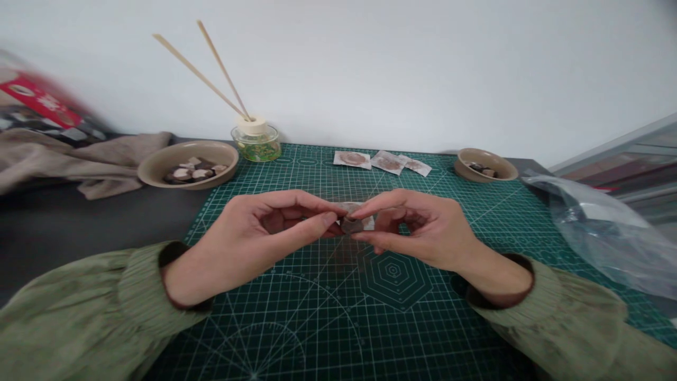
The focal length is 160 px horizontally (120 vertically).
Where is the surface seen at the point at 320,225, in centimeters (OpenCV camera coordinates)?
(-1.2, 3.6, 12.9)

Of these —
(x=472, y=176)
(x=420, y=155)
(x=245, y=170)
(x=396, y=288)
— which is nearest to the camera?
(x=396, y=288)

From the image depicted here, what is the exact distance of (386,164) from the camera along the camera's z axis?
1.084ft

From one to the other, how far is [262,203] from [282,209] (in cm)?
4.1

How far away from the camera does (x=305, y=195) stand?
148mm

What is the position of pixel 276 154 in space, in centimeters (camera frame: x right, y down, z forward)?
(-10.5, -8.7, 29.4)

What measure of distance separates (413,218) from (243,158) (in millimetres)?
293

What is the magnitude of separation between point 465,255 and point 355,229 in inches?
3.97

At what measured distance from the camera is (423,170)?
1.092ft

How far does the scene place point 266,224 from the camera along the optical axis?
162 millimetres

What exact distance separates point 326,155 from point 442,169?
0.812 ft

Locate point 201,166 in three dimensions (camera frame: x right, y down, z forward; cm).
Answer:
(-20.2, -4.9, 24.7)

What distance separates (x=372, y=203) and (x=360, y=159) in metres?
0.210

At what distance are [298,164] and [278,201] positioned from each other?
18.0 cm

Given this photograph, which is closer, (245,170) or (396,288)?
(396,288)

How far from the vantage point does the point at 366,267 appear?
19.9cm

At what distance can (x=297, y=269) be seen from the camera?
187mm

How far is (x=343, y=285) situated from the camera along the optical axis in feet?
0.598

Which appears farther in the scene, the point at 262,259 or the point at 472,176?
the point at 472,176

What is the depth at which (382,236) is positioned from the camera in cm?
14.7

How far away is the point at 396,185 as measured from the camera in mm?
299

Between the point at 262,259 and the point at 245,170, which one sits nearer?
the point at 262,259

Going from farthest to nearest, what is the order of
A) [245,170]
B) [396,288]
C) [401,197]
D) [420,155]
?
[420,155], [245,170], [396,288], [401,197]
